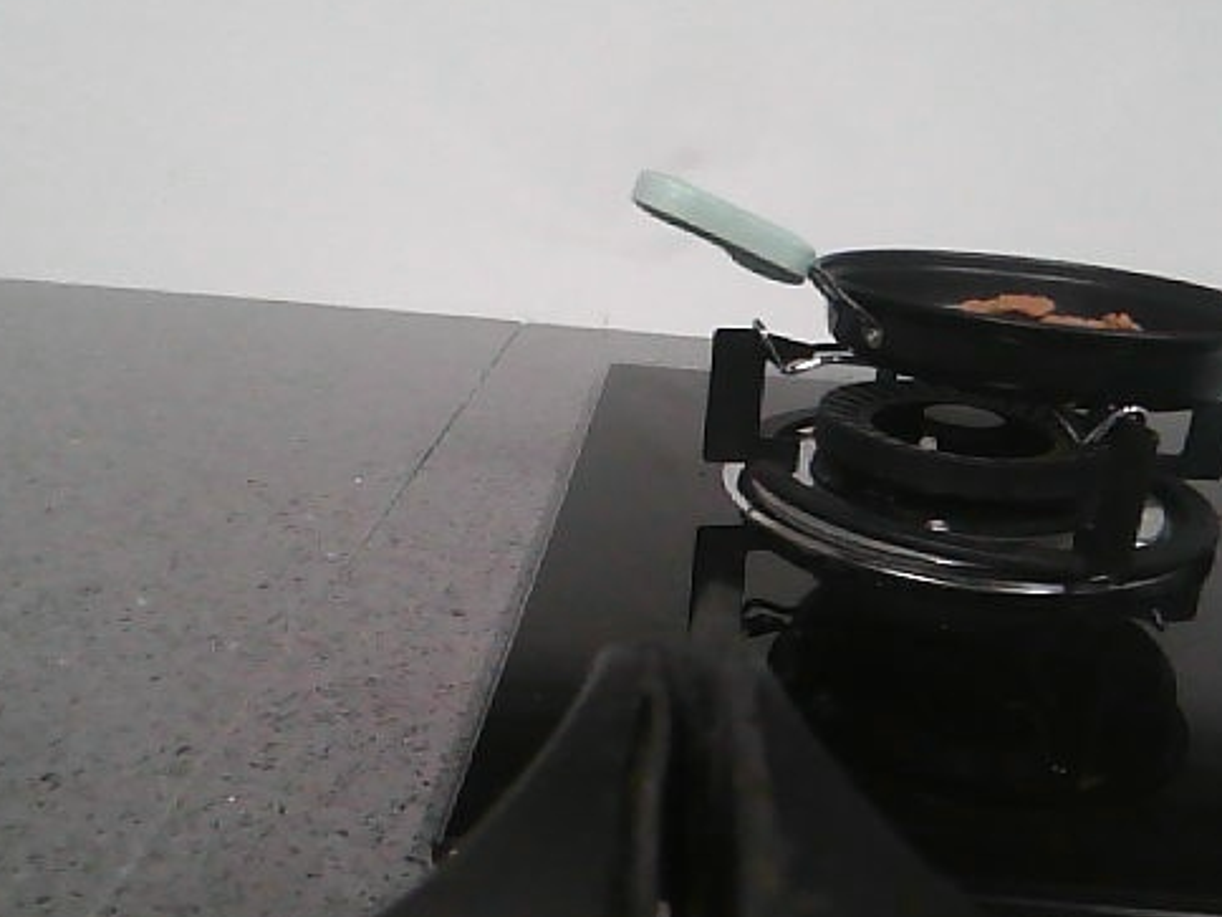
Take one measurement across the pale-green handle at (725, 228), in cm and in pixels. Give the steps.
Real size ≈ 6.4 cm
Edge pixels: (634, 184), (811, 270)
Size in the image = √((811 − 634)² + (270 − 184)²) = 197 px
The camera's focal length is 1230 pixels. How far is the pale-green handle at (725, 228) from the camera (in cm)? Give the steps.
Distance = focal length × real size ÷ size in the image = 1230 × 6.4 ÷ 197 = 40.0 cm
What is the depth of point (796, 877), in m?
0.08
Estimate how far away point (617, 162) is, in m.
0.71
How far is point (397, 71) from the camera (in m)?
0.70
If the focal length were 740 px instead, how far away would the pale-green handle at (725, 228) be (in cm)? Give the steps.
Distance = focal length × real size ÷ size in the image = 740 × 6.4 ÷ 197 = 24.0 cm
